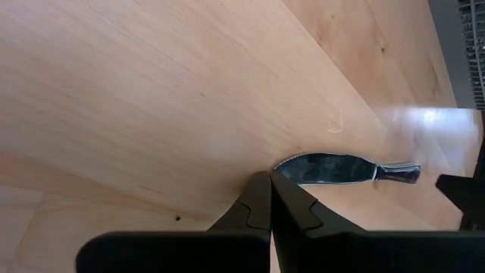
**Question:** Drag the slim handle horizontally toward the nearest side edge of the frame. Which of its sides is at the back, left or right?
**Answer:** Left.

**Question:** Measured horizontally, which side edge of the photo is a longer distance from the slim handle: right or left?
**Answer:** Left.

